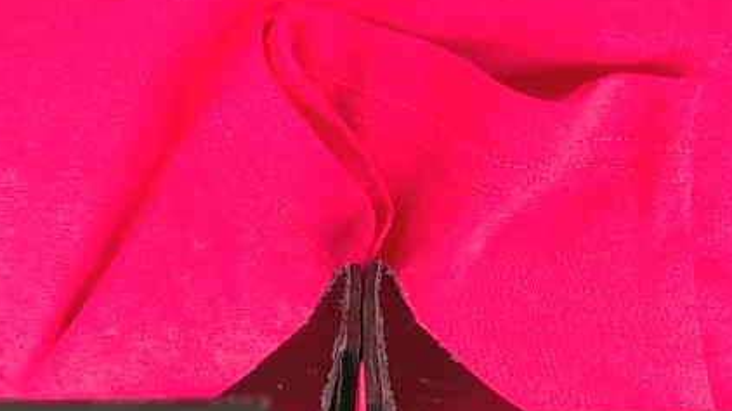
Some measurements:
The distance from the camera to the cloth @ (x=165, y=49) is 14.9 cm.
The side of the gripper that the cloth is on is the left.
